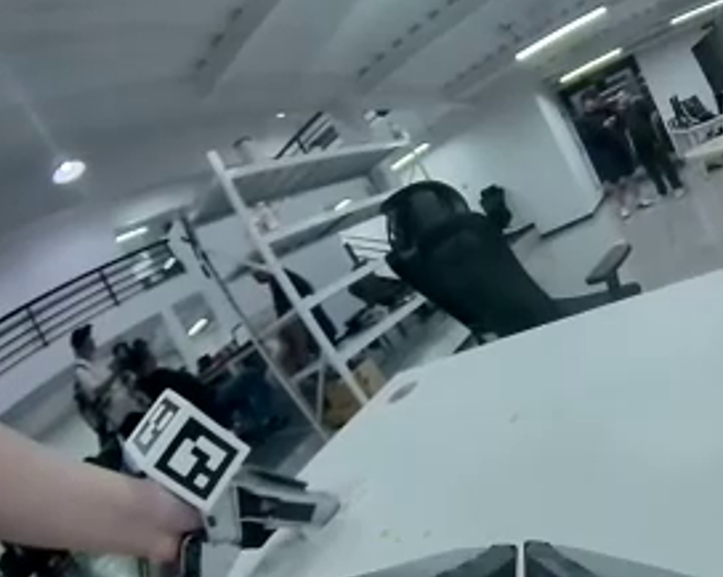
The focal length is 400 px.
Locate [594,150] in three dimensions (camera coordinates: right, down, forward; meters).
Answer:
(2.859, -1.933, 4.588)

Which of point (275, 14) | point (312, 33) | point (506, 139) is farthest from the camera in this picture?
point (506, 139)

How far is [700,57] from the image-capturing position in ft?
10.380

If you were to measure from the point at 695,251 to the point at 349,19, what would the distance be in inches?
129.47

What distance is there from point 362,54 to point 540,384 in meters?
4.175

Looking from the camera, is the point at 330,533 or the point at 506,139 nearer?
the point at 330,533

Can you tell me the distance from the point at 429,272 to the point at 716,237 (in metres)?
2.631

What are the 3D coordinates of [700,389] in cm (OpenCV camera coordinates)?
(23.8, 6.8, 21.2)

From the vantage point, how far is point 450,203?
3.495 feet

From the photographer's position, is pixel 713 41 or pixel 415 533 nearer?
pixel 415 533

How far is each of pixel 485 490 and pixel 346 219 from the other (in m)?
2.755

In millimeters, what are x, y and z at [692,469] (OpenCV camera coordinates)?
(185, 103, 162)

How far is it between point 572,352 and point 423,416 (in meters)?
0.212

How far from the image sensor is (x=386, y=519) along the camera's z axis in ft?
1.099

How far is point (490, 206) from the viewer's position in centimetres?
510.4

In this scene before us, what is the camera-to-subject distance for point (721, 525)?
119 millimetres

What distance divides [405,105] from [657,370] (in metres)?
4.959

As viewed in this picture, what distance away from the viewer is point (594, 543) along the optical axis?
0.168 metres

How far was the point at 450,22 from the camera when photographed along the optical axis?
3.519 m

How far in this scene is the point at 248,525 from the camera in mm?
353

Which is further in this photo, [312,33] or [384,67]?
[384,67]

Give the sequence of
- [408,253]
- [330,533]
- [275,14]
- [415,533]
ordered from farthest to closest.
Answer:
[275,14] → [408,253] → [330,533] → [415,533]

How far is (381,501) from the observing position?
14.64 inches
